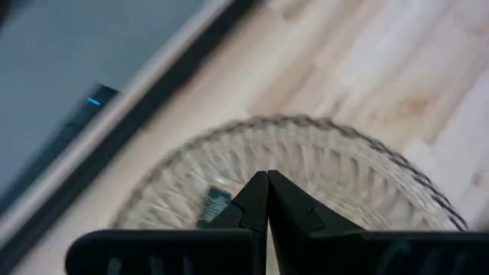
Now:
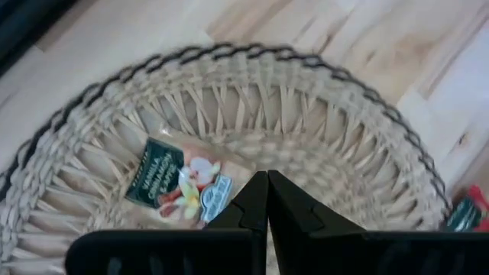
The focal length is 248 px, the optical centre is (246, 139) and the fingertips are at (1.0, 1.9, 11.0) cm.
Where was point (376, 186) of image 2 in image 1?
[393, 221]
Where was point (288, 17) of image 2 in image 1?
[304, 94]
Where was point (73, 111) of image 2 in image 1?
[162, 168]
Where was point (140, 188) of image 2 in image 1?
[203, 221]
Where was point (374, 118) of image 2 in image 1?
[382, 164]
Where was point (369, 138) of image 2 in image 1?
[380, 181]
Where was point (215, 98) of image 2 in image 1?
[253, 155]
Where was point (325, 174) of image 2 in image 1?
[344, 211]
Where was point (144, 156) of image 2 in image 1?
[206, 198]
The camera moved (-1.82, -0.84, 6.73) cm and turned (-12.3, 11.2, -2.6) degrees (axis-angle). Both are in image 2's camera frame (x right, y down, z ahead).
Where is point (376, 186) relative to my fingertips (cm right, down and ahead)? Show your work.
Same point in image 1: (393, 221)
Lens distortion: small
Without the rotation = (393, 221) rotated by (12.3, -11.2, 2.6) degrees = (327, 165)
Shift in x = 327 − 376 = -49 px
Pixels from centre = 327 − 246 = 81 px
Depth = (focal length × move right − pixels from centre × move ahead) ÷ shift = (248 × (-1.82) − 81 × 6.73) ÷ (-49) = (-451.36 − 545.13) ÷ (-49) = -996.49 ÷ (-49) = 20.3 cm
Right of the camera = (x − centre x) × depth ÷ focal length = (376 − 246) × 20.3 ÷ 248 = 10.6 cm
Down from the camera = (y − centre y) × depth ÷ focal length = (186 − 139) × 20.3 ÷ 248 = 3.8 cm
From the fingertips = (right, down, depth) − fingertips = (10.6, 3.8, 20.3) − (1.0, 1.9, 11.0) = (9.6, 1.9, 9.3) cm
If I closed now, would that point be between the fingertips? no
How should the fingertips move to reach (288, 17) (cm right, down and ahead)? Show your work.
Same point in image 1: (304, 94)
Lens distortion: small
Without the rotation = (304, 94) rotated by (12.3, -11.2, 2.6) degrees = (260, 40)
Shift in x = 260 − 288 = -28 px
Pixels from centre = 260 − 246 = 14 px
Depth = (focal length × move right − pixels from centre × move ahead) ÷ shift = (248 × (-1.82) − 14 × 6.73) ÷ (-28) = (-451.36 − 94.22) ÷ (-28) = -545.58 ÷ (-28) = 19.5 cm
Right of the camera = (x − centre x) × depth ÷ focal length = (288 − 246) × 19.5 ÷ 248 = 3.3 cm
Down from the camera = (y − centre y) × depth ÷ focal length = (17 − 139) × 19.5 ÷ 248 = -9.6 cm
From the fingertips = (right, down, depth) − fingertips = (3.3, -9.6, 19.5) − (1.0, 1.9, 11.0) = (2.3, -11.5, 8.5) cm
If I closed now, would that point be between the fingertips? no
